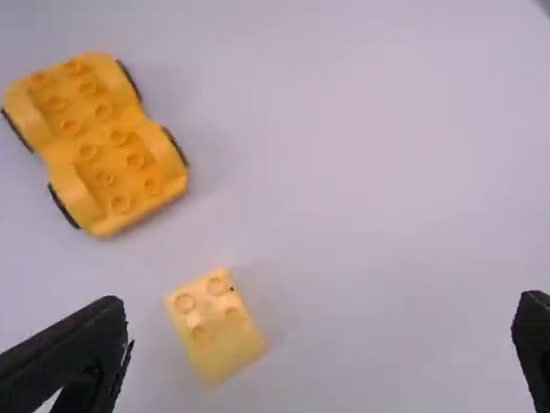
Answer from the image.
### How far does the hand need to go straight ahead to be even with the black wheel at [55, 198]? Use a full sentence.
The fingertips would come level with the black wheel at [55, 198] after a forward move of 10 cm.

### How far away is the block at [218, 332] from the hand's fingertips? Use a full sentence.
The gap from the gripper tips to the block at [218, 332] is around 12 cm.

### is the gripper right of the black wheel at [55, 198]
Yes.

